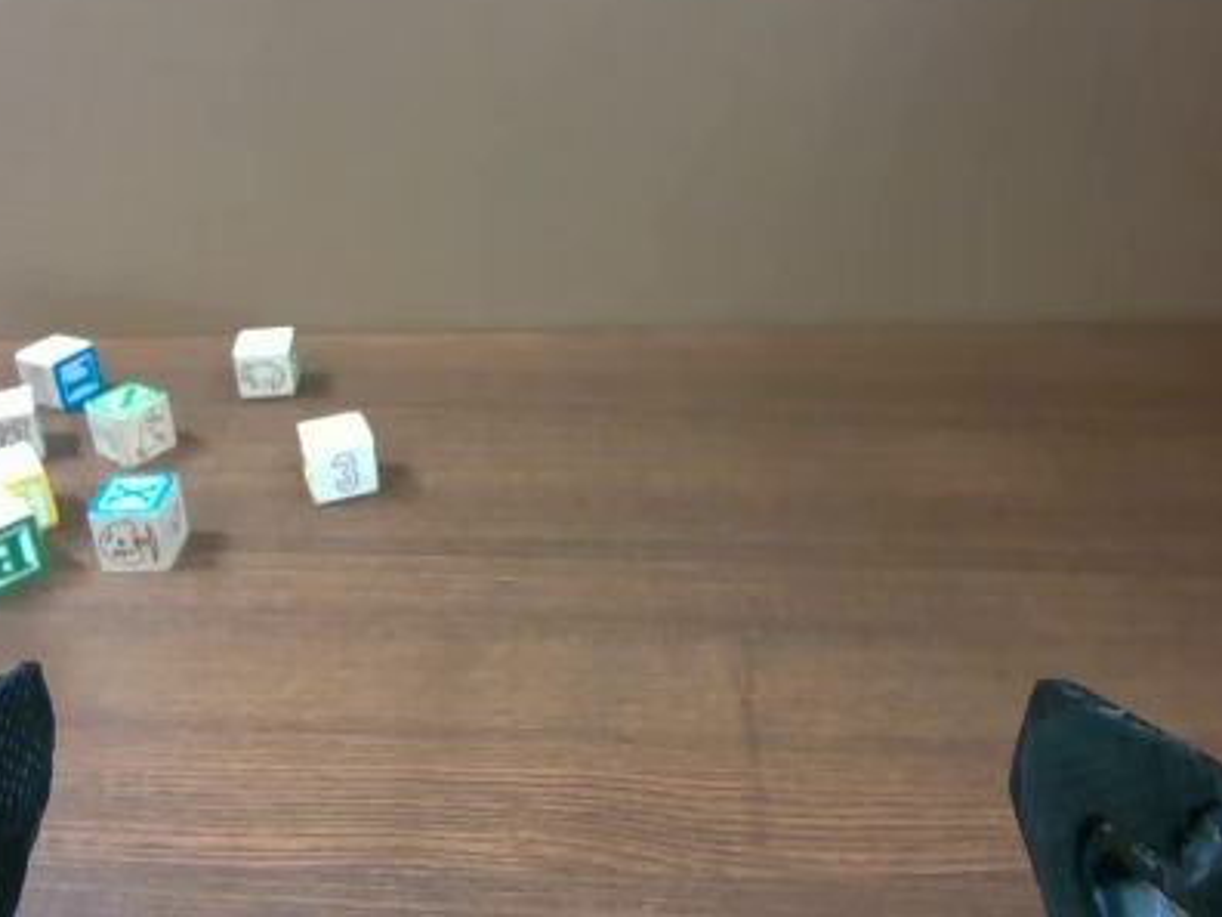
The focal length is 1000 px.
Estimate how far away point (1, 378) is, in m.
0.592
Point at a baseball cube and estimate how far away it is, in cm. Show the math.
Location: (134, 510)
Edges: (91, 521), (186, 521)
Apparent span = 186 - 91 = 95 px
Real span ≈ 3.8 cm
Depth = focal length * real span / apparent span = 1000 * 3.8 / 95 = 40.0 cm
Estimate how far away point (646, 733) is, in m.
0.334
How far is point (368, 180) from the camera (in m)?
0.605
